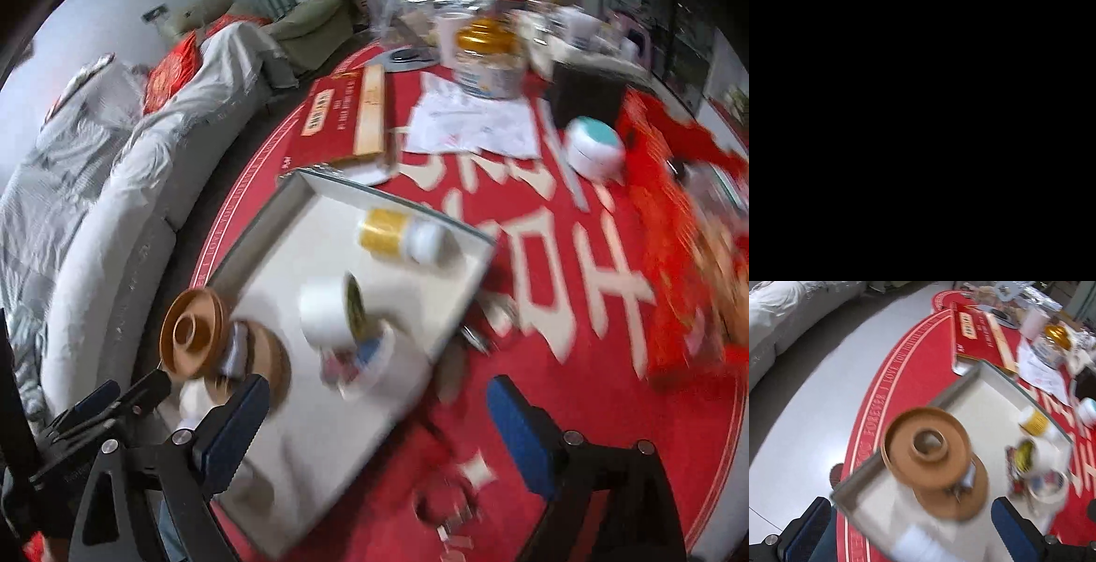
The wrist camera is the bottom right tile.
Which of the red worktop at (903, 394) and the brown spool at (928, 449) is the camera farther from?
The red worktop.
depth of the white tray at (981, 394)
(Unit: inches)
11.3 inches.
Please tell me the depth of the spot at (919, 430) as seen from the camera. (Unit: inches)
6.8 inches.
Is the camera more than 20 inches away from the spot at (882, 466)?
No.
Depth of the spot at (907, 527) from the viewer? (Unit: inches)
6.7 inches.
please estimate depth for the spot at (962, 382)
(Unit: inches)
10.7 inches.
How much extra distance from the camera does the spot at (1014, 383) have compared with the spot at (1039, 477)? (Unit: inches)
3.4 inches.
